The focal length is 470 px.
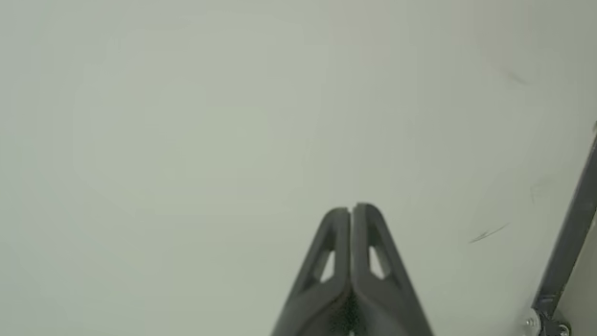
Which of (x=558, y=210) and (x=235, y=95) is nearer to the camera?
(x=235, y=95)

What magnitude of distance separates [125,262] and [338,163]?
34.6cm

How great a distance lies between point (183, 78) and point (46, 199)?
0.842 ft

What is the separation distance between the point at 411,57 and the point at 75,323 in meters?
0.649

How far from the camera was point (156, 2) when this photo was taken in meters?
0.514

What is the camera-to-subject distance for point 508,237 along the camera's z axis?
72.5cm

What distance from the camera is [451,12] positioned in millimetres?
535

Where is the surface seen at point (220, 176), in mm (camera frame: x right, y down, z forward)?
(-100, 12, 637)

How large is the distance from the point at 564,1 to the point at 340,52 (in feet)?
0.859

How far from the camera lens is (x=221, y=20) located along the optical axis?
52.8 centimetres

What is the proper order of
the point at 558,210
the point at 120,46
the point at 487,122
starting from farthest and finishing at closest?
the point at 558,210, the point at 487,122, the point at 120,46

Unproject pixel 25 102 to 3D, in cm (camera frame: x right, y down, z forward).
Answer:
(-31.0, -7.4, 56.6)

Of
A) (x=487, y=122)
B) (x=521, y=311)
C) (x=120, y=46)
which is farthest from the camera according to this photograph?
(x=521, y=311)

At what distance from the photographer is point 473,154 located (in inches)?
25.21

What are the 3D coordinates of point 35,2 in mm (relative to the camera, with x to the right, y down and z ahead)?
(-265, -167, 508)

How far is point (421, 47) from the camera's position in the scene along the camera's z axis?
21.89 inches

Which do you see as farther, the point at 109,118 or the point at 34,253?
the point at 34,253

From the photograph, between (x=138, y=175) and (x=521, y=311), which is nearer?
(x=138, y=175)

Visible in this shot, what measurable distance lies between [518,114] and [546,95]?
0.040m

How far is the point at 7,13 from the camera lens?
20.26 inches

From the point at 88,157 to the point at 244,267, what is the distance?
0.881 feet

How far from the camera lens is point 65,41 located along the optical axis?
531mm

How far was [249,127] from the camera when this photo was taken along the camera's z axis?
599mm
